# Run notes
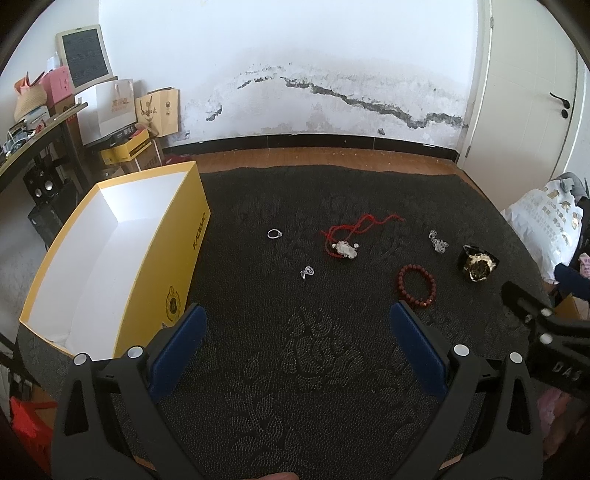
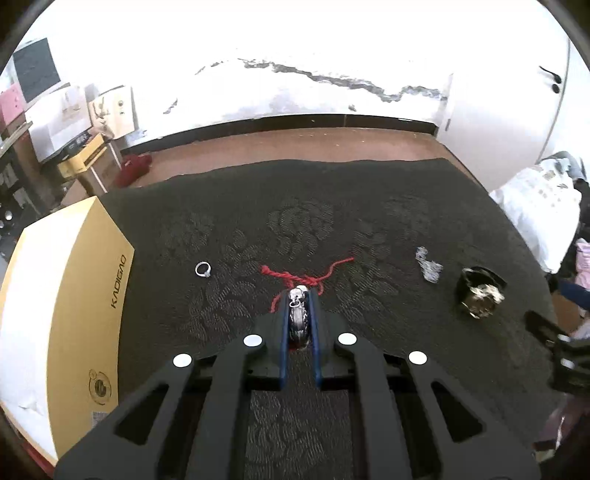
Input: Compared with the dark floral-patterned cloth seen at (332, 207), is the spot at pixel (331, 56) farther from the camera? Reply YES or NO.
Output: YES
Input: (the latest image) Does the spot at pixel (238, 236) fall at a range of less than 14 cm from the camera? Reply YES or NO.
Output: NO
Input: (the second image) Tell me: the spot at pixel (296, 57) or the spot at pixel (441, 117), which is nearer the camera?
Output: spot at pixel (296, 57)
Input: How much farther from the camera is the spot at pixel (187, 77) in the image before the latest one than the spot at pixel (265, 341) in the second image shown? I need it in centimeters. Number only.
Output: 105.4
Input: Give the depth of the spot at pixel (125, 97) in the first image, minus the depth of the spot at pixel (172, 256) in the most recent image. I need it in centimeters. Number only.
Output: 64.3
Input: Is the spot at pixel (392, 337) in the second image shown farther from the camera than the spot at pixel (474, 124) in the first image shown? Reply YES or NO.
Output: NO
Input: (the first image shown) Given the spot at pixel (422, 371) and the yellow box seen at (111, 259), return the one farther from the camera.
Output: yellow box seen at (111, 259)
